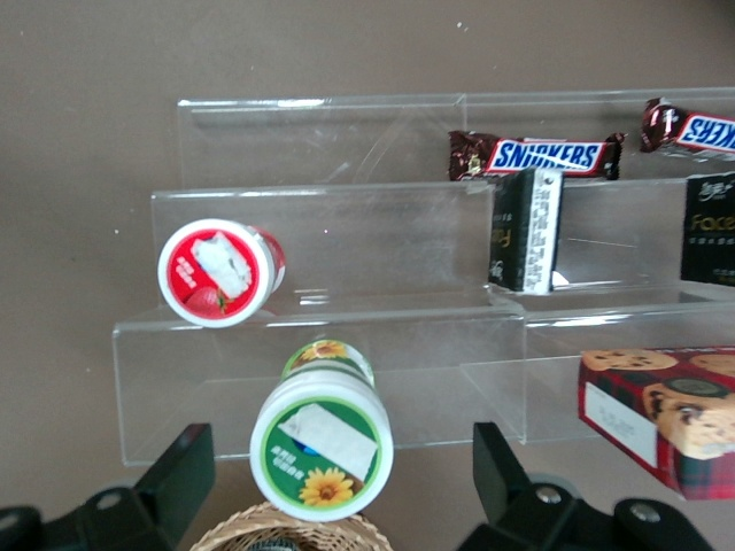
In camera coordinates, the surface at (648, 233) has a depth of 369mm.
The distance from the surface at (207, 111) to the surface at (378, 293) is 219mm.
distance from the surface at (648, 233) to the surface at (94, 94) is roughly 480mm
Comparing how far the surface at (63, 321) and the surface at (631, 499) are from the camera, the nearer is the surface at (631, 499).
